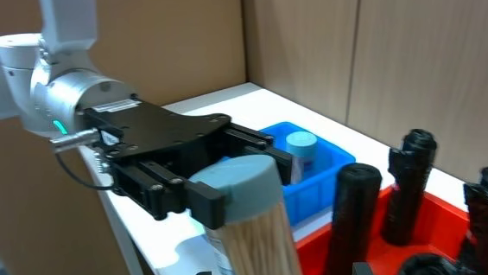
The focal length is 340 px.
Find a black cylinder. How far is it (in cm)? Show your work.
Pixel: (358, 187)
Opposite edges: (331, 224), (369, 232)
Apparent span = √((369 - 331)² + (232 - 224)²) = 39 px
Physical span ≈ 3.9 cm
Distance = focal length · physical span / apparent span = 340 · 3.9 / 39 = 34.0 cm
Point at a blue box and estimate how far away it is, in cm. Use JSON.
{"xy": [306, 198], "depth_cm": 48.5}
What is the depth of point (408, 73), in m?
0.600
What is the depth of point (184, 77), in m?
0.873
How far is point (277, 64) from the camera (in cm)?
87.1
